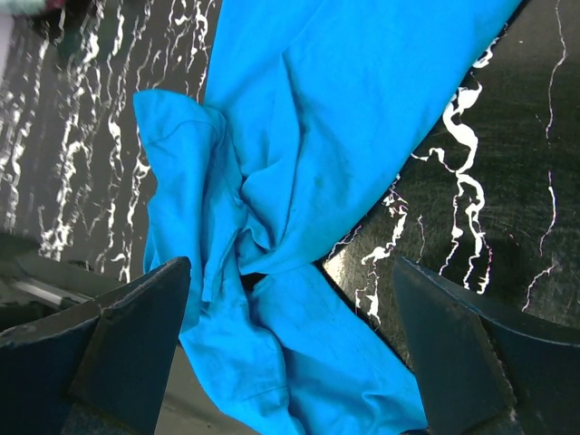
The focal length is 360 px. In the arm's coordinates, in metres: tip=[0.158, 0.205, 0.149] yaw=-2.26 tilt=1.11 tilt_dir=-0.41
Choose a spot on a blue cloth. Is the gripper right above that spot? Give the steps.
Blue cloth: at (327, 90)
Going straight down, the gripper lands at: (380, 273)
Error right in the image ≈ -0.034 m
Error up in the image ≈ 0.155 m
Image right, in the arm's axes = (cos(yaw), sin(yaw)) = (cos(-2.26), sin(-2.26)) = (-0.636, -0.772)
Image up, in the arm's axes = (-sin(yaw), cos(yaw)) = (0.772, -0.636)
Move = error right × image right + error up × image up = -0.034 × (-0.636, -0.772) + 0.155 × (0.772, -0.636) = (0.141, -0.072) m
Goal = tip + move = (0.158, 0.205) + (0.141, -0.072) = (0.299, 0.133) m
Length of the move = √(0.141² + (-0.072)²) = 0.158 m
Lined up (within 0.02 m)? 0.158 ≥ 0.02, so no
